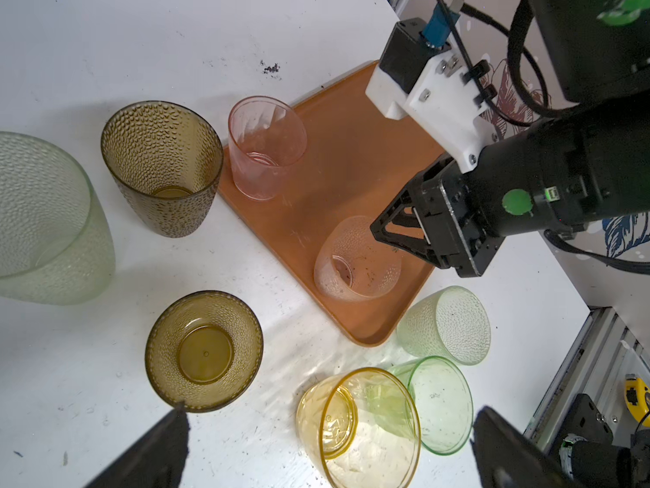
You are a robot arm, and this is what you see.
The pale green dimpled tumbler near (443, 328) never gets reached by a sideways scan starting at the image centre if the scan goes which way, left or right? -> Left
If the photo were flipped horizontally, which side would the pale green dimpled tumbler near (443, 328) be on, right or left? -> Left
